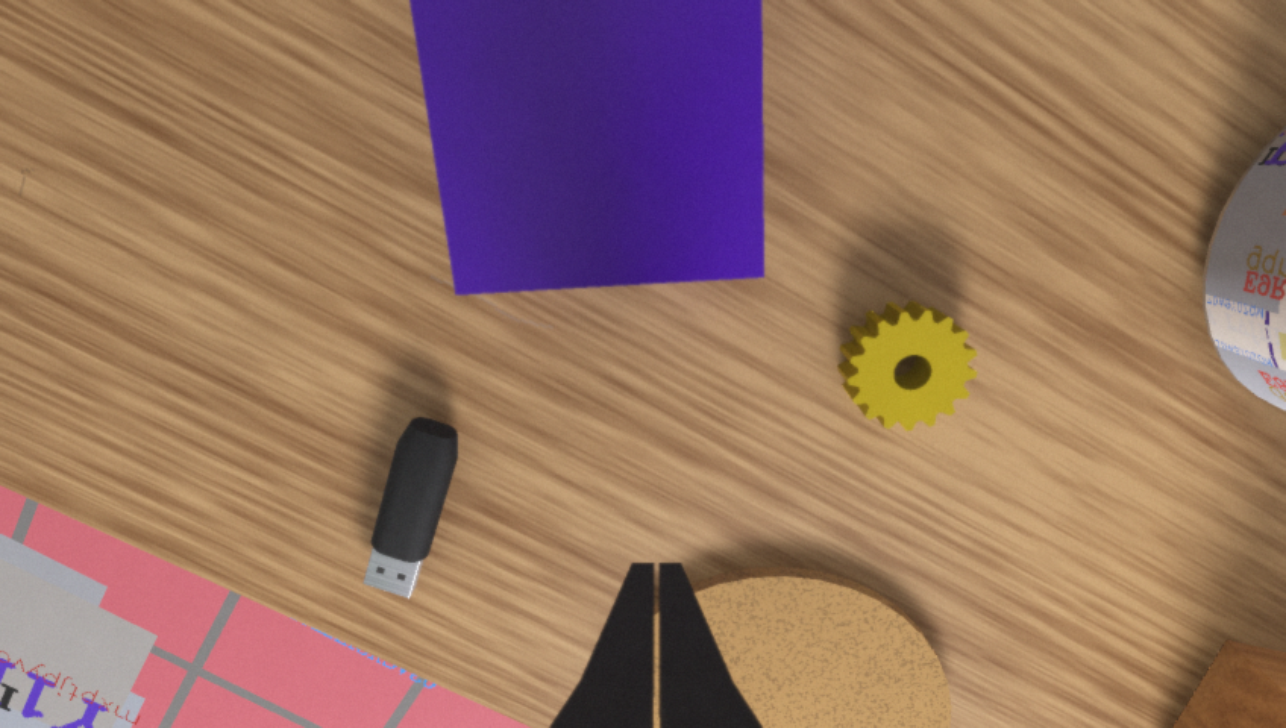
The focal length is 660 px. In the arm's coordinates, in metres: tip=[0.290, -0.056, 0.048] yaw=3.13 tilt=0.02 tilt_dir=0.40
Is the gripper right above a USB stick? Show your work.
USB stick: pixel (411, 505)
Spot straight below the gripper: (658, 501)
Offset right in the image ≈ -0.057 m
Offset up in the image ≈ 0.003 m
Image right, in the arm's axes = (cos(yaw), sin(yaw)) = (cos(3.13), sin(3.13)) = (-1.000, 0.012)
Image up, in the arm's axes = (-sin(yaw), cos(yaw)) = (-0.012, -1.000)
Move = offset right * image right + offset up * image up = -0.057 * (-1.000, 0.012) + 0.003 * (-0.012, -1.000) = (0.057, -0.004) m
Target = tip + move = (0.290, -0.056) + (0.057, -0.004) = (0.347, -0.060) m
Distance to move = sqrt(0.057^2 + (-0.004)^2) = 0.057 m
Lined up (within 0.02 m)? 0.057 >= 0.02, so no
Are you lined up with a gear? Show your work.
Gear: pixel (924, 376)
Spot straight below the gripper: (658, 501)
Offset right in the image ≈ 0.058 m
Offset up in the image ≈ 0.036 m
Image right, in the arm's axes = (cos(yaw), sin(yaw)) = (cos(3.13), sin(3.13)) = (-1.000, 0.012)
Image up, in the arm's axes = (-sin(yaw), cos(yaw)) = (-0.012, -1.000)
Move = offset right * image right + offset up * image up = 0.058 * (-1.000, 0.012) + 0.036 * (-0.012, -1.000) = (-0.058, -0.035) m
Target = tip + move = (0.290, -0.056) + (-0.058, -0.035) = (0.232, -0.091) m
Distance to move = sqrt((-0.058)^2 + (-0.035)^2) = 0.068 m
Lined up (within 0.02 m)? 0.068 >= 0.02, so no
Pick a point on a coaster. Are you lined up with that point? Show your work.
Coaster: pixel (819, 651)
Spot straight below the gripper: (658, 501)
Offset right in the image ≈ 0.041 m
Offset up in the image ≈ -0.041 m
Image right, in the arm's axes = (cos(yaw), sin(yaw)) = (cos(3.13), sin(3.13)) = (-1.000, 0.012)
Image up, in the arm's axes = (-sin(yaw), cos(yaw)) = (-0.012, -1.000)
Move = offset right * image right + offset up * image up = 0.041 * (-1.000, 0.012) + (-0.041) * (-0.012, -1.000) = (-0.041, 0.041) m
Target = tip + move = (0.290, -0.056) + (-0.041, 0.041) = (0.249, -0.015) m
Distance to move = sqrt((-0.041)^2 + 0.041^2) = 0.058 m
Lined up (within 0.02 m)? 0.058 >= 0.02, so no
